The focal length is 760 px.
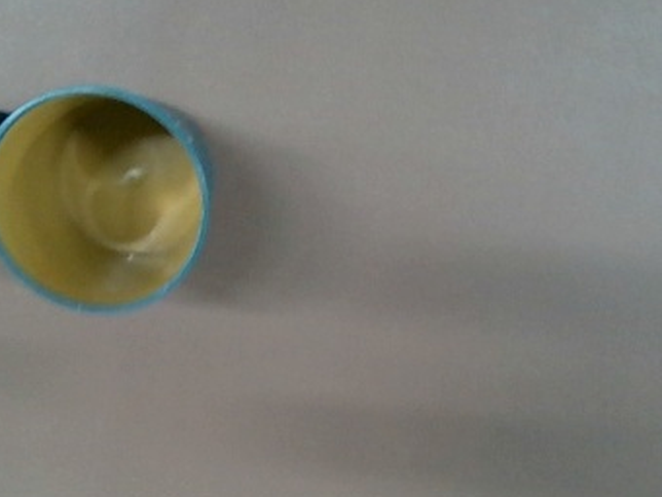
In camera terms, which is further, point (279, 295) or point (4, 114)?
point (279, 295)

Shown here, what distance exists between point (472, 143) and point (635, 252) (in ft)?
0.325

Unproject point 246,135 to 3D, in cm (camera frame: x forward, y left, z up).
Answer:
(36.1, 4.1, 5.3)

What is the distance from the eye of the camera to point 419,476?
0.403 m

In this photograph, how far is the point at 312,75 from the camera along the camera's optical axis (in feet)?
1.175

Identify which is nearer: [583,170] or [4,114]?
[4,114]

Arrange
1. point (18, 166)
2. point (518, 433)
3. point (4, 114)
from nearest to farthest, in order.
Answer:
point (18, 166), point (4, 114), point (518, 433)

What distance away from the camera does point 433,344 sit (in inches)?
15.31

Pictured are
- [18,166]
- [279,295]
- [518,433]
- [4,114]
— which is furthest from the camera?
[518,433]

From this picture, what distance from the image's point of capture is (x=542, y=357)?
0.395 meters

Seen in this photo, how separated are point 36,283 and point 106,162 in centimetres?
9.8

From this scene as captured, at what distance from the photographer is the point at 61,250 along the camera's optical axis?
1.062 feet

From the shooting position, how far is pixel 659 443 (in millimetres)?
410

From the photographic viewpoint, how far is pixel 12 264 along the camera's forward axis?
10.68 inches

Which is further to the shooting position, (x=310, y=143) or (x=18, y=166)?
(x=310, y=143)

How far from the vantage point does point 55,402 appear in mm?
378

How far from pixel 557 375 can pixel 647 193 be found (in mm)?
99

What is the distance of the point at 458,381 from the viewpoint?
39.4 cm

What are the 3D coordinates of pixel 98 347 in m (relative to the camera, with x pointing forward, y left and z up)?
(0.374, 0.119, -0.051)

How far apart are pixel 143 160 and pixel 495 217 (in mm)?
173

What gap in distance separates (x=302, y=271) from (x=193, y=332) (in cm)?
6.3

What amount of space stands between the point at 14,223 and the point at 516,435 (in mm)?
273

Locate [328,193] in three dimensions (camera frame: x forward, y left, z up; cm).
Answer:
(37.0, 0.2, 2.6)
